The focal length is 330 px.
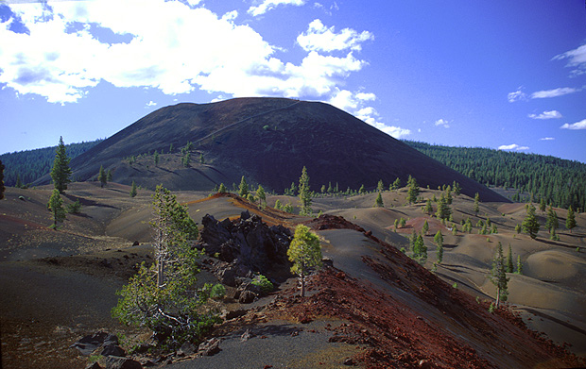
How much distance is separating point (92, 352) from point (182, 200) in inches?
2483

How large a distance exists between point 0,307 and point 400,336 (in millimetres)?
17526

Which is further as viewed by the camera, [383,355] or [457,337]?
[457,337]

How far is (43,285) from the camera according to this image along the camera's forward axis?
16.8m

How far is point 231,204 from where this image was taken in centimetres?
5169

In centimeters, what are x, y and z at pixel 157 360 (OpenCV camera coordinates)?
(-499, 650, 1200)

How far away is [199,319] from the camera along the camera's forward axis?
14.2 m

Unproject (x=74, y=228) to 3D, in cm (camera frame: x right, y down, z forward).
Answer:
(-3272, 664, 4878)

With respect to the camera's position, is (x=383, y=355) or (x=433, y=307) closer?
(x=383, y=355)

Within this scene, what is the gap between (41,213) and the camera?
50.5 m

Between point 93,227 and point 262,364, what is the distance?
52240 mm

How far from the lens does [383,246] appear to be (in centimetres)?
3728

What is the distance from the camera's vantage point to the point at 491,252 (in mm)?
69750

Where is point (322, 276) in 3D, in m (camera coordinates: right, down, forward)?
(1.97, 6.14, 21.62)

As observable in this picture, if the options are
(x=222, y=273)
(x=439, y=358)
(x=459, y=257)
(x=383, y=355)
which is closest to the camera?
(x=383, y=355)

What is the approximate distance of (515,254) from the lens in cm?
7106

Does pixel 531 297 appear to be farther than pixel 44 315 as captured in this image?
Yes

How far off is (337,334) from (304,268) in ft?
23.5

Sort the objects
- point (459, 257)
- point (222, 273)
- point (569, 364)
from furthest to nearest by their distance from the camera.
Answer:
point (459, 257), point (569, 364), point (222, 273)

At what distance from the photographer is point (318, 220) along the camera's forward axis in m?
48.3

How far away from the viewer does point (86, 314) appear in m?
15.8

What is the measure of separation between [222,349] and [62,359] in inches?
231

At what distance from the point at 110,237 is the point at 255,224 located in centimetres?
2763
